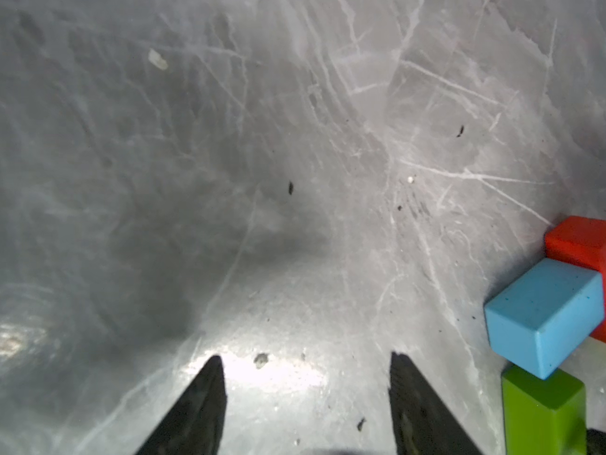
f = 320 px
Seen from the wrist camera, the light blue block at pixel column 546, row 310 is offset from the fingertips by 11 centimeters right.
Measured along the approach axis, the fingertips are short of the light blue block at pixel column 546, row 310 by 5 centimeters.
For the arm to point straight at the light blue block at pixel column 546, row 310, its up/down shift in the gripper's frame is 3 centimeters down.
